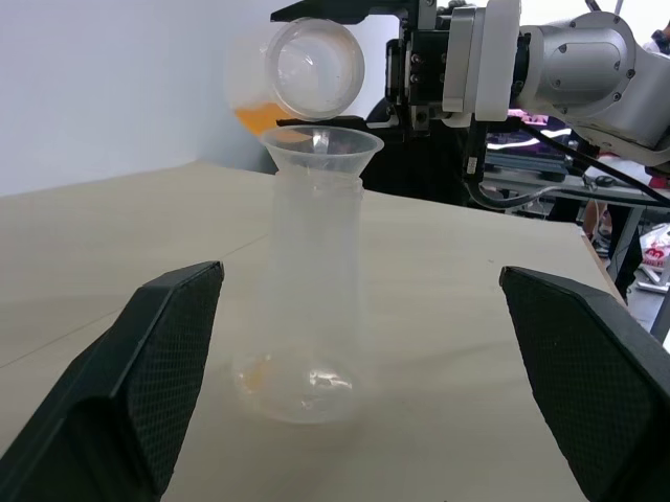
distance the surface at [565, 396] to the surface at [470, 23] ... 7 in.
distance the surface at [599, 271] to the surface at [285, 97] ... 19 in.
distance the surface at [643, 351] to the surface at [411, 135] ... 8 in.
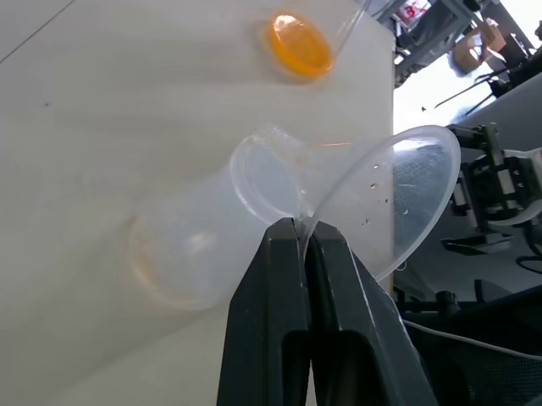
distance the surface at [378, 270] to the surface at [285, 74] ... 12 in.
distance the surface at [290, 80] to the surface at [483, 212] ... 9 in.
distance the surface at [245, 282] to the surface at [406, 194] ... 3 in.
